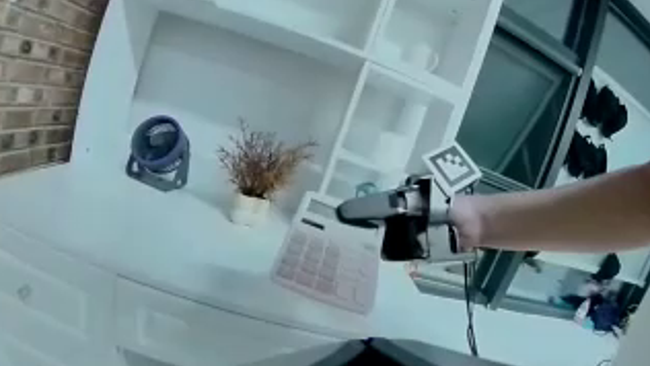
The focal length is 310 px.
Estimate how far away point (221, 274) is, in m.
0.525
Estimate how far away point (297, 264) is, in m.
0.343
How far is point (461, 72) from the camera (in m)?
0.824
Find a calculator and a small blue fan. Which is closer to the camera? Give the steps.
Calculator: at (328, 260), depth ≈ 36.0 cm
Small blue fan: at (157, 151), depth ≈ 75.6 cm
Comparison: 36.0 < 75.6
Closer to the camera: calculator
